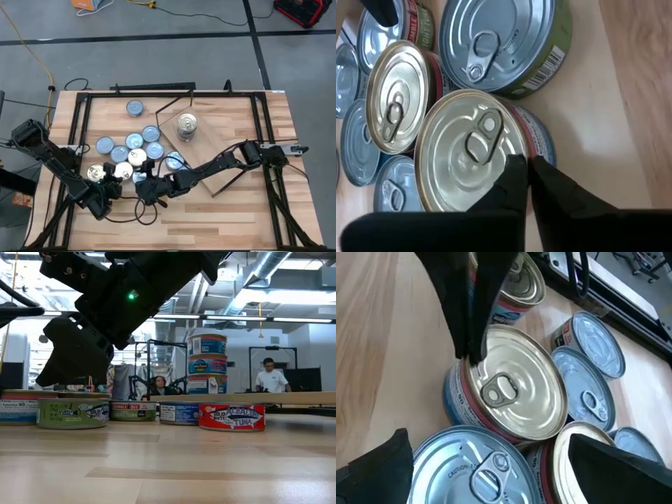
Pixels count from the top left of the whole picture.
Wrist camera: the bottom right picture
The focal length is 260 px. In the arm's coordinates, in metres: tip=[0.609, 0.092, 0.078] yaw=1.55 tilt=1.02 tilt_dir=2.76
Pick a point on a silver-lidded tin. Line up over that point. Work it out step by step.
Silver-lidded tin: at (481, 482)
Spot straight below the gripper: (454, 469)
Error right in the image: about 0.017 m
Error up in the image: about -0.005 m
Image right, in the arm's axes = (cos(yaw), sin(yaw)) = (cos(1.55), sin(1.55)) = (0.021, 1.000)
Image up, in the arm's axes = (-sin(yaw), cos(yaw)) = (-1.000, 0.021)
Move = error right * image right + error up * image up = 0.017 * (0.021, 1.000) + (-0.005) * (-1.000, 0.021) = (0.005, 0.017) m
New position = tip + move = (0.609, 0.092) + (0.005, 0.017) = (0.614, 0.109) m
Length of the move = sqrt(0.005^2 + 0.017^2) = 0.018 m
Already lined up (within 0.02 m)? 0.018 < 0.02, so yes
